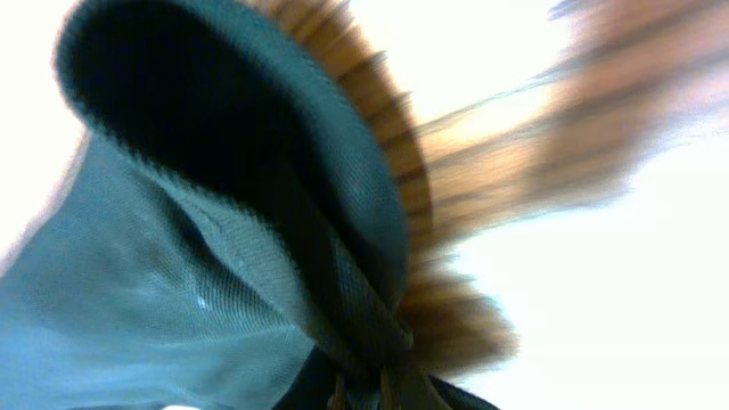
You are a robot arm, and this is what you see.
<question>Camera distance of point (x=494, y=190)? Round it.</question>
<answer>From where the picture was taken, point (x=494, y=190) is about 3 in away.</answer>
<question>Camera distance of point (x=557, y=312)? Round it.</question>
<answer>From where the picture was taken, point (x=557, y=312) is about 4 in away.</answer>
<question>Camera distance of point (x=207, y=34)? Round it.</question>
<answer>From where the picture was taken, point (x=207, y=34) is about 3 in away.</answer>
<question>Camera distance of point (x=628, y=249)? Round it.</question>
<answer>From where the picture was taken, point (x=628, y=249) is about 3 in away.</answer>
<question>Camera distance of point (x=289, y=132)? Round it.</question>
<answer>From where the picture was taken, point (x=289, y=132) is about 4 in away.</answer>
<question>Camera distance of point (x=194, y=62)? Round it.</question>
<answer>From where the picture was taken, point (x=194, y=62) is about 4 in away.</answer>
